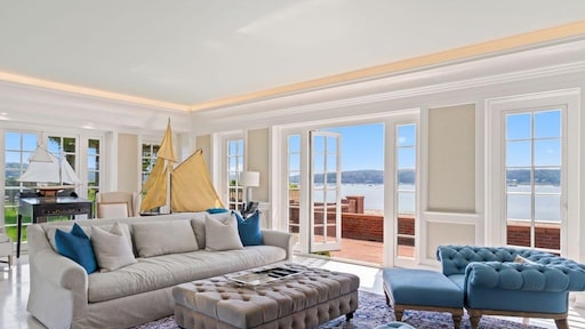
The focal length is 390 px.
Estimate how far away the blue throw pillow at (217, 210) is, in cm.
517.0
